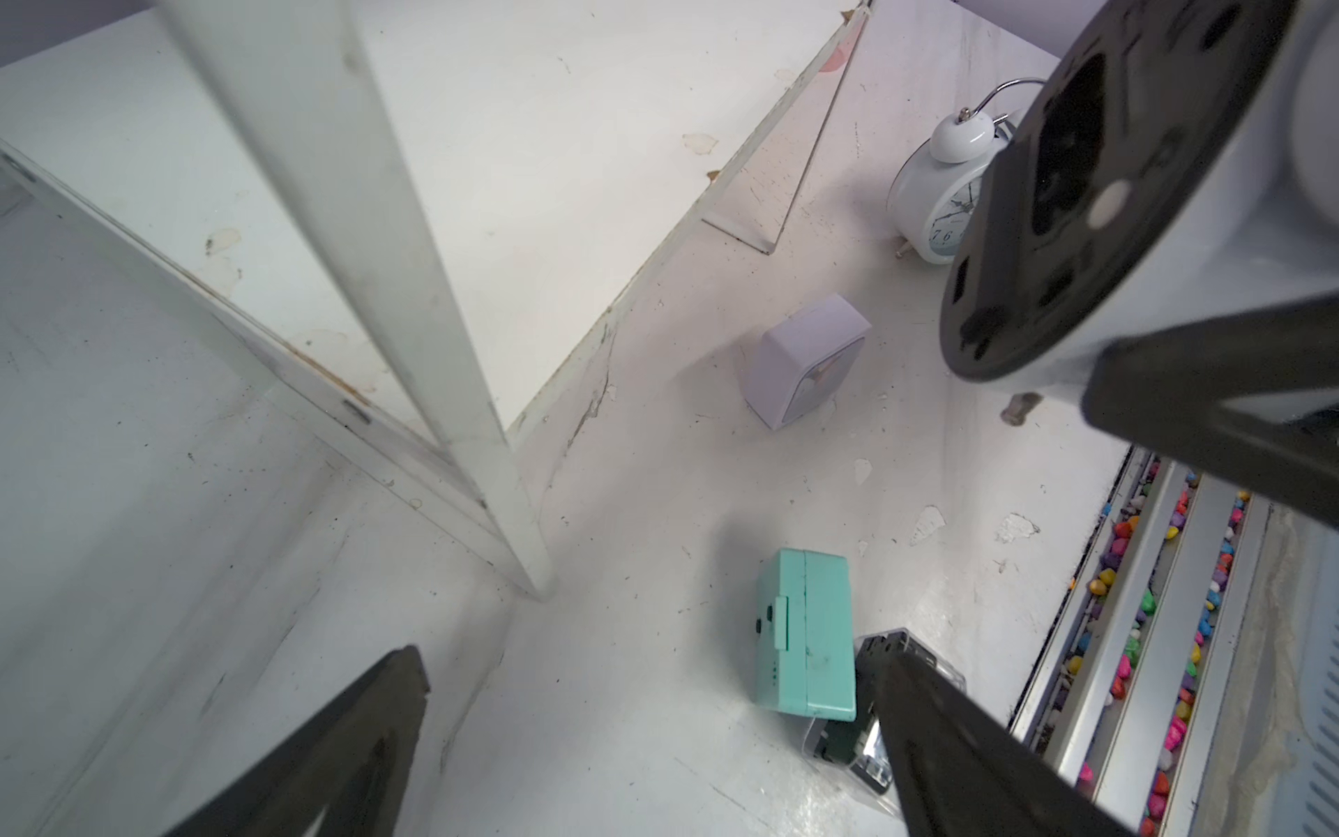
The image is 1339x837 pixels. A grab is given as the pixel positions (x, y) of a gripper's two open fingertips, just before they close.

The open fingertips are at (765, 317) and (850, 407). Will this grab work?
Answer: Yes

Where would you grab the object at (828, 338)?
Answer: [[735, 353], [866, 376]]

